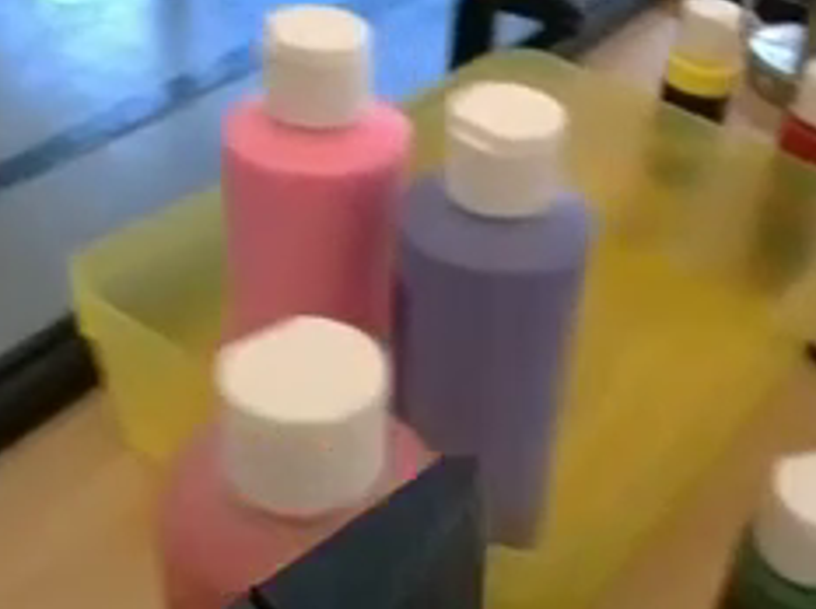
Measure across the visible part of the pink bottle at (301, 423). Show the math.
Physical span ≈ 4.8 cm
Edges: (162, 522), (388, 362)
Span in pixels = √((388 − 162)² + (522 − 362)²) = 277 px
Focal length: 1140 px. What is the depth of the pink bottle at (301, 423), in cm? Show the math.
Distance from the camera = focal length × physical span ÷ span in pixels = 1140 × 4.8 ÷ 277 = 19.8 cm
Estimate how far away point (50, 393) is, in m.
0.386
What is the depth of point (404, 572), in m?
0.079
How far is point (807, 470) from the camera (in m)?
0.276
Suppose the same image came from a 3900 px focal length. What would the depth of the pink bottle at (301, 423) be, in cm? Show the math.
Distance from the camera = focal length × physical span ÷ span in pixels = 3900 × 4.8 ÷ 277 = 67.6 cm
